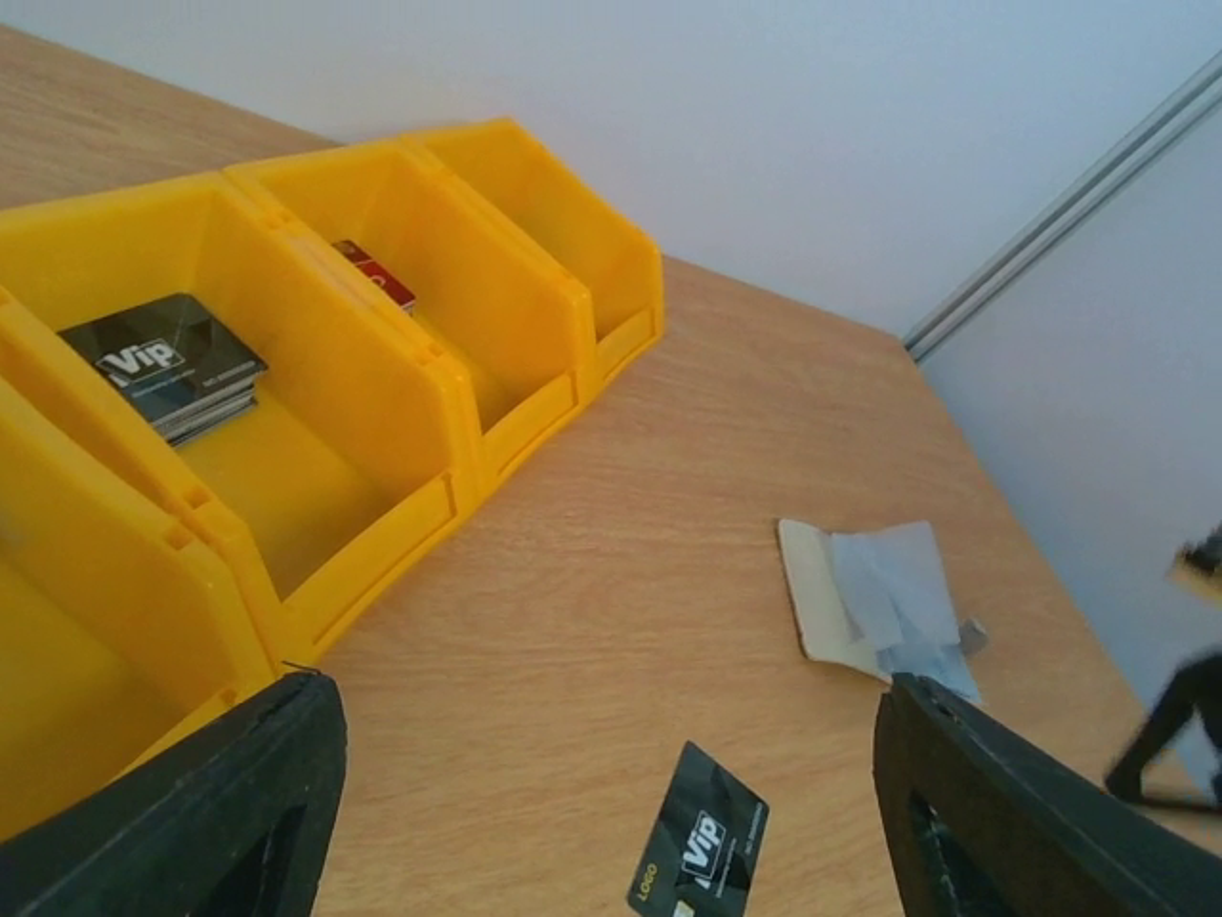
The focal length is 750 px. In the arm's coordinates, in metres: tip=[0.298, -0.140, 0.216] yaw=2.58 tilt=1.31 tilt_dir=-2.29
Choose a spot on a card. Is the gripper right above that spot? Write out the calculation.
Card: pixel (701, 851)
Going straight down, the gripper lands: below the image
Error right in the image ≈ 0.174 m
Error up in the image ≈ 0.074 m
Image right, in the arm's axes = (cos(yaw), sin(yaw)) = (cos(2.58), sin(2.58)) = (-0.846, 0.533)
Image up, in the arm's axes = (-sin(yaw), cos(yaw)) = (-0.533, -0.846)
Move = error right × image right + error up × image up = 0.174 × (-0.846, 0.533) + 0.074 × (-0.533, -0.846) = (-0.187, 0.030) m
New position = tip + move = (0.298, -0.140) + (-0.187, 0.030) = (0.111, -0.110) m
Length of the move = √((-0.187)² + 0.030²) = 0.189 m
Lined up (within 0.02 m)? 0.189 ≥ 0.02, so no
